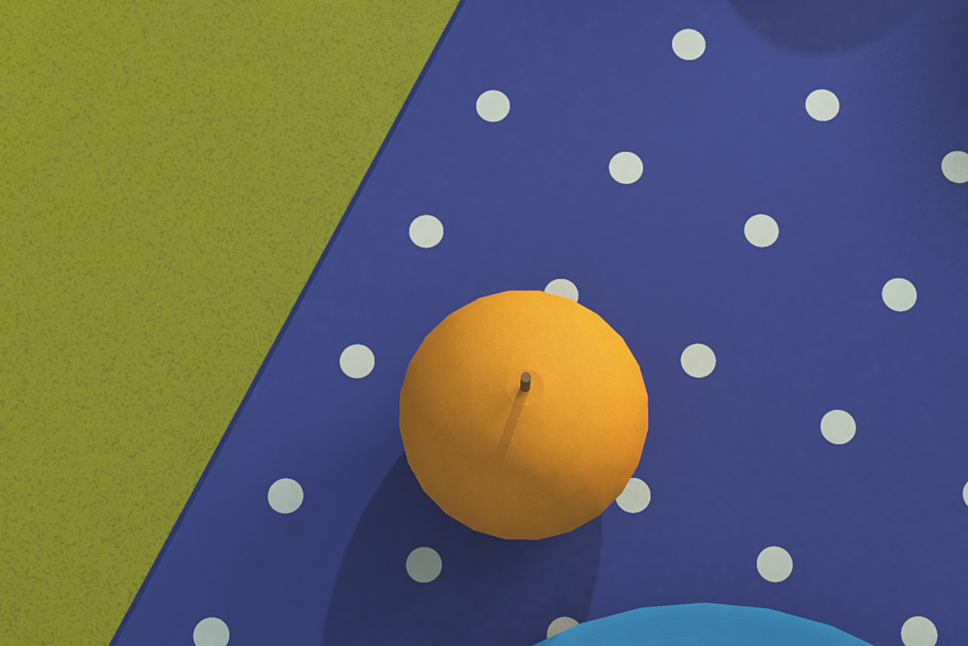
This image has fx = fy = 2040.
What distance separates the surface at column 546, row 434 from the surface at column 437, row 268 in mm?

87 mm

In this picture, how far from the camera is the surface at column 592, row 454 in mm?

497 mm

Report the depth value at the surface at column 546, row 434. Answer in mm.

493 mm

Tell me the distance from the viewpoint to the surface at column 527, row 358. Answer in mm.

497 mm

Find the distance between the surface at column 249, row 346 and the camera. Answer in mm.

1452 mm

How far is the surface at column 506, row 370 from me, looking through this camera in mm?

496 mm

